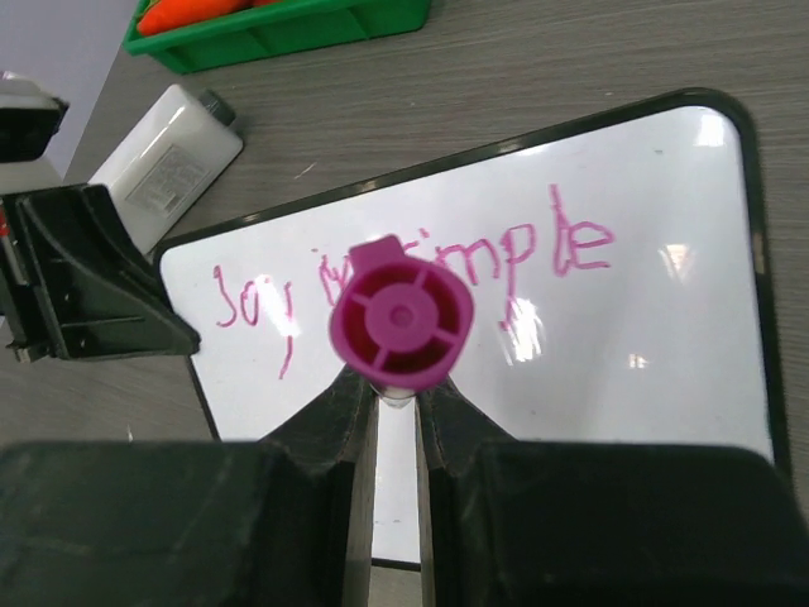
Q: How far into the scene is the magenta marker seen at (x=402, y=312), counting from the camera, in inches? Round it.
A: 2 in
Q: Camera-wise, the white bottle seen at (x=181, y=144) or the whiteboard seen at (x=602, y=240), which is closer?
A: the whiteboard
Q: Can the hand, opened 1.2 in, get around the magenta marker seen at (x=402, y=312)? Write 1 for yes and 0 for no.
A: 1
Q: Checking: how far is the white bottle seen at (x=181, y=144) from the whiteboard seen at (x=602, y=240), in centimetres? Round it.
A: 41 cm
